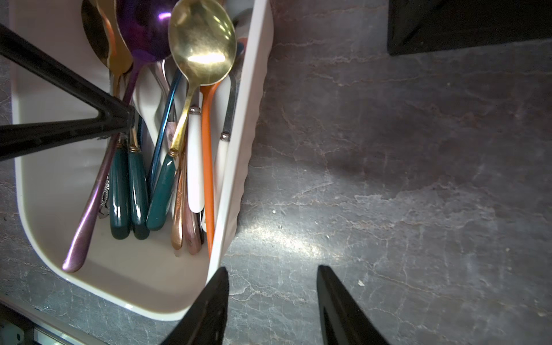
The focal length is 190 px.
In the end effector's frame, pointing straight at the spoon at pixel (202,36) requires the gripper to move up.
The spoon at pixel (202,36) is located 15.6 cm from the end effector's fingertips.
